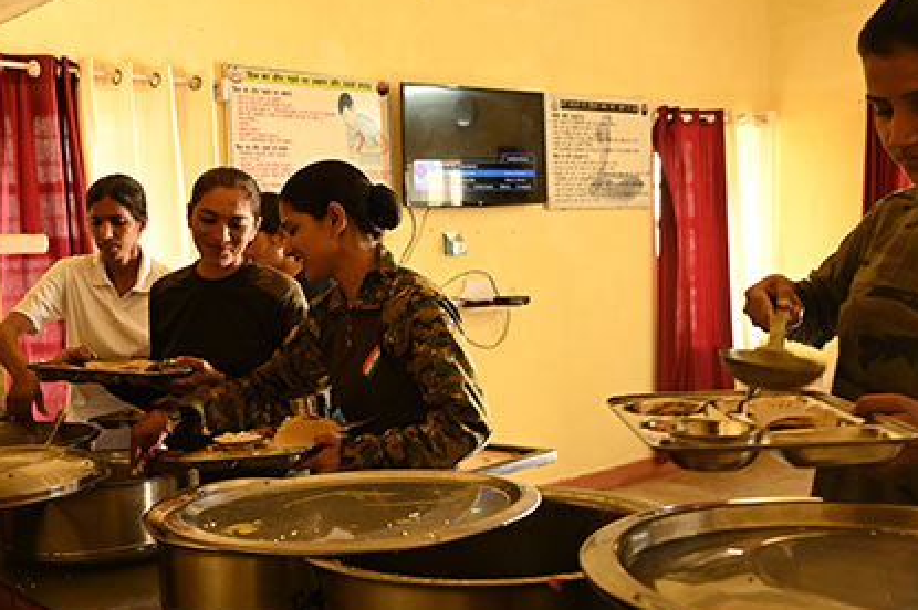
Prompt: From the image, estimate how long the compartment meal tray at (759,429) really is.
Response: Looks like 0.32 m.

